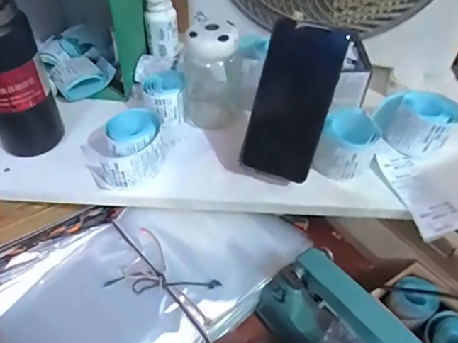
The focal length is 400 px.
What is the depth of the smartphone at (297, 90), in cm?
43.1
